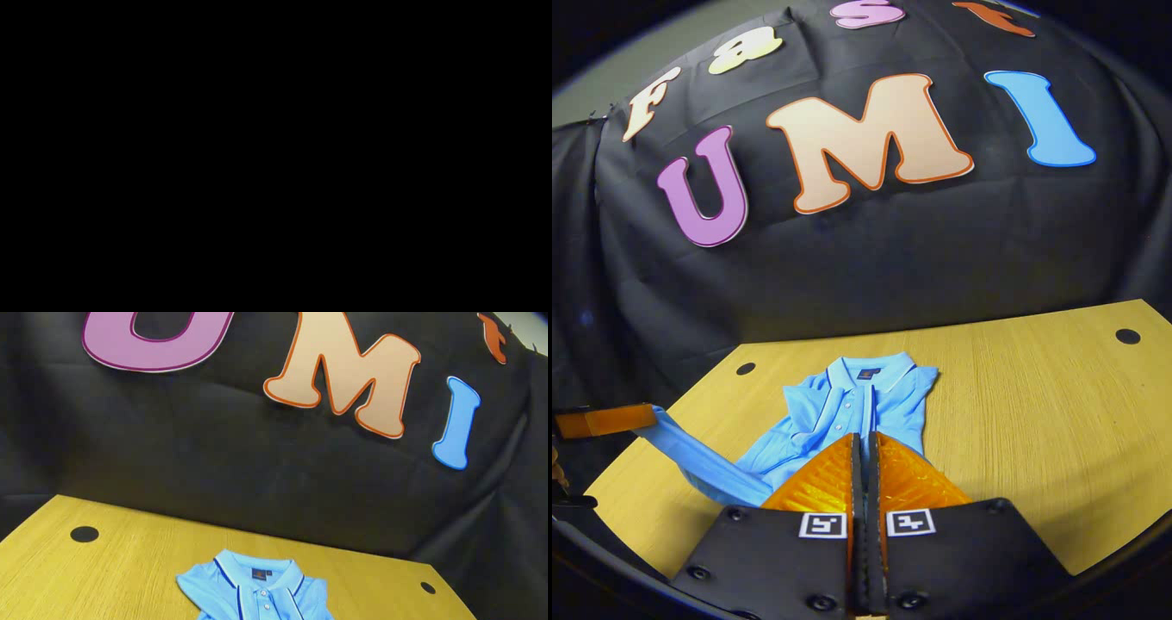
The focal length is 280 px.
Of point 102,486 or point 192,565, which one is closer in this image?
point 192,565

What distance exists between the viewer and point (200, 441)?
0.488 metres

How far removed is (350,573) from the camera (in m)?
0.543

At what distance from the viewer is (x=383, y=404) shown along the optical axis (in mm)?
513

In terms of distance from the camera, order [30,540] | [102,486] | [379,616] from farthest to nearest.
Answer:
[102,486]
[379,616]
[30,540]

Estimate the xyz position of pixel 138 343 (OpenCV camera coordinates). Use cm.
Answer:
(-21.3, -25.7, 39.3)

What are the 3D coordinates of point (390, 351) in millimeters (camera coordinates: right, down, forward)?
(244, -282, 490)

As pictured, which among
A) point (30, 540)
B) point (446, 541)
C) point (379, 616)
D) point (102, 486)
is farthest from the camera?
point (446, 541)

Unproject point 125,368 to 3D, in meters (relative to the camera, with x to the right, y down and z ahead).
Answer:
(-0.240, -0.210, 0.406)

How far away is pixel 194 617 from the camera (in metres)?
0.298

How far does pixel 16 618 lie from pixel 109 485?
1.172 feet

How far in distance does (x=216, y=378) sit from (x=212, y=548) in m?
0.352

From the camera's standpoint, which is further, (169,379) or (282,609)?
(169,379)

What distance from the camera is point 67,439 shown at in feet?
1.408

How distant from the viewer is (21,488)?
0.414 metres

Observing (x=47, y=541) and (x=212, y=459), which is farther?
(x=212, y=459)

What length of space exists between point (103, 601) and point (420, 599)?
2.132 ft

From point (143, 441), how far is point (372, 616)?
55.7cm

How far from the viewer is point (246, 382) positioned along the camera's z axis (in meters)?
0.461

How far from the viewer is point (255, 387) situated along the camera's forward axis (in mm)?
468

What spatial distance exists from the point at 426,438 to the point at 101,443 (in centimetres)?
68.1

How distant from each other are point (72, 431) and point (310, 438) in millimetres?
454

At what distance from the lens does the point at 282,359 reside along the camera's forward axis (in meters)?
0.459
